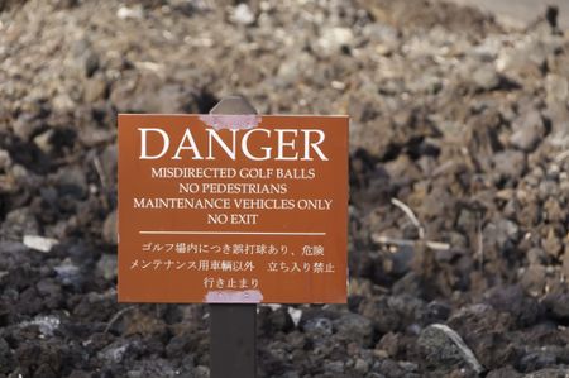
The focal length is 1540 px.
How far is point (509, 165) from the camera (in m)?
8.984
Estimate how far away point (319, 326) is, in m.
6.613
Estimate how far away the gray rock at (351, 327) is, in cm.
658.8
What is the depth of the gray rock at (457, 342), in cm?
630.1
